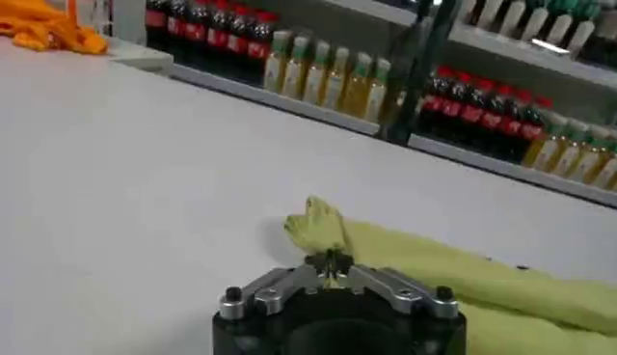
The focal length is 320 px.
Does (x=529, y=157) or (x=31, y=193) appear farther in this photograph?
(x=529, y=157)

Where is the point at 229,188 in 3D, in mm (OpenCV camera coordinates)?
(-73, 6, 293)

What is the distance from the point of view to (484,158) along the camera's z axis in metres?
1.090

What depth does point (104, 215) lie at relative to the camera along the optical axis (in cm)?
21.4

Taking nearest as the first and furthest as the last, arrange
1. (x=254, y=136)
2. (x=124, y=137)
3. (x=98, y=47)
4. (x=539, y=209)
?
1. (x=124, y=137)
2. (x=254, y=136)
3. (x=539, y=209)
4. (x=98, y=47)

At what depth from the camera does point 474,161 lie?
109.8cm

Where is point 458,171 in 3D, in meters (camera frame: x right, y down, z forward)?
(0.269, -0.019, 0.573)

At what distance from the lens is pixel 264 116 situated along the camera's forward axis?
1.771ft

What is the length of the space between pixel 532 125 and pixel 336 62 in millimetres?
693

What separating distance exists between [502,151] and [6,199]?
1.271m

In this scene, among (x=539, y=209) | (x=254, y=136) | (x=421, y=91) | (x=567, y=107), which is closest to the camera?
(x=254, y=136)

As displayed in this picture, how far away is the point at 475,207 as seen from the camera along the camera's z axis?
0.431 metres

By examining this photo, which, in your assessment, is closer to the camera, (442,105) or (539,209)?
(539,209)

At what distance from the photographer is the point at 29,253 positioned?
6.72 inches

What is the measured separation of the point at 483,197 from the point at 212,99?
46.4cm

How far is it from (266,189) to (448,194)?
0.275 meters

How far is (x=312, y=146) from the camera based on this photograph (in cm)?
46.8

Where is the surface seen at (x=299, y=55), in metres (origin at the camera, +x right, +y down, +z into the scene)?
(-0.033, -0.417, 1.052)

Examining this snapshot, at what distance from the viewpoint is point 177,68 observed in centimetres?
105.4

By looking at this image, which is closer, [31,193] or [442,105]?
[31,193]

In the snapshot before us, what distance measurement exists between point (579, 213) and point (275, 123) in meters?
0.545

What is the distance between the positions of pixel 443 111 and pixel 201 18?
857 mm

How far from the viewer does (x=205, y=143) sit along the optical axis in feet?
1.218
